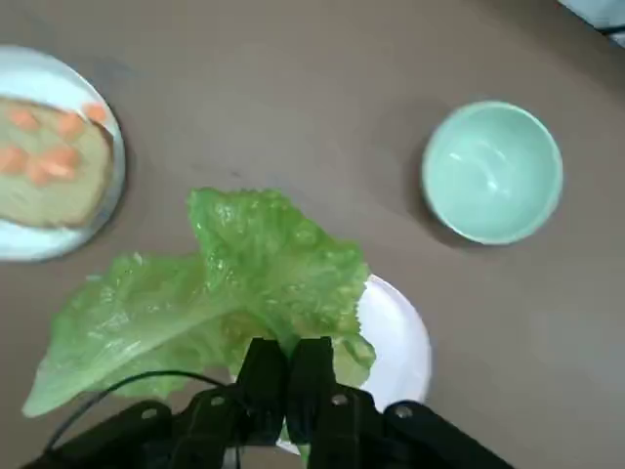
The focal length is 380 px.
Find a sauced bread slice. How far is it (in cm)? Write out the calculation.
Location: (44, 171)
Opposite edges: (56, 109), (56, 227)
Size in the image = 227 − 109 = 118 px
True size ≈ 10.5 cm
Distance from the camera = focal length × true size / size in the image = 380 × 10.5 / 118 = 33.8 cm
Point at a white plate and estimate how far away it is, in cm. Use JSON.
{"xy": [110, 200], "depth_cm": 34.4}
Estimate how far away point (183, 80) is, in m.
0.358
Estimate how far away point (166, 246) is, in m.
0.361
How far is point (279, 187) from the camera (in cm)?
36.5
